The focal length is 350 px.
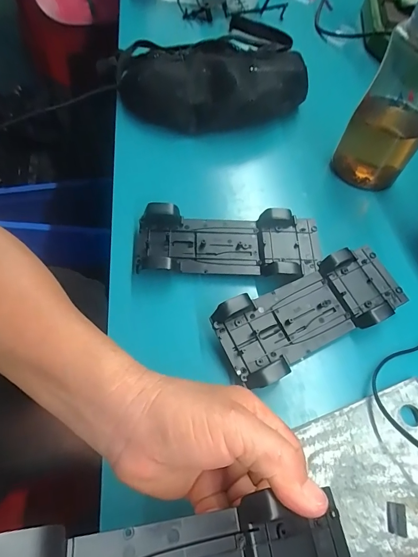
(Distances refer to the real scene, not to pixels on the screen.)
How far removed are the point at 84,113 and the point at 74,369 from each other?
816mm

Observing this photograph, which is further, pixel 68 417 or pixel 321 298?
pixel 321 298

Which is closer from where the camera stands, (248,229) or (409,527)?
(409,527)

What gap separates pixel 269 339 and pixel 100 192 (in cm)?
79.2

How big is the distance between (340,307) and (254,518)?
22.1 cm

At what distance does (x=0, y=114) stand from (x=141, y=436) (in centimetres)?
107.4

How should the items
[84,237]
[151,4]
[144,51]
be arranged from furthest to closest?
[84,237] → [151,4] → [144,51]

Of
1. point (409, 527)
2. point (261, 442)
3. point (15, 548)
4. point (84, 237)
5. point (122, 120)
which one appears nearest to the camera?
point (15, 548)

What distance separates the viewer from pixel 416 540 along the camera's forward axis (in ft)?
0.84

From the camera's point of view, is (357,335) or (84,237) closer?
(357,335)

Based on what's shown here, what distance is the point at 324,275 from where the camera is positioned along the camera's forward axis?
0.36m

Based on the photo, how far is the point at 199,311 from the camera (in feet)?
1.16

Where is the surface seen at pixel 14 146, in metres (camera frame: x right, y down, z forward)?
(-0.574, -0.390, 1.023)

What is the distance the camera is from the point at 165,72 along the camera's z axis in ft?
1.51

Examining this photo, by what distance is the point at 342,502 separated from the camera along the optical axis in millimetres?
266

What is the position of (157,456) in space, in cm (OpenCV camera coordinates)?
(-2.7, 9.3, 18.2)

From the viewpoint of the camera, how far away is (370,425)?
296 millimetres

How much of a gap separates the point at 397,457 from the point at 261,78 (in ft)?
1.53

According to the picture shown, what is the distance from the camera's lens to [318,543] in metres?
0.19

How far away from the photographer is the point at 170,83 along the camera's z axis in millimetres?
455

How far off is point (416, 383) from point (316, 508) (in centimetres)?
20.2

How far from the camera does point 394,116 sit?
0.39 metres

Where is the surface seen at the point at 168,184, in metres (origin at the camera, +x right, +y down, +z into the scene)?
(-0.057, -0.133, 0.494)
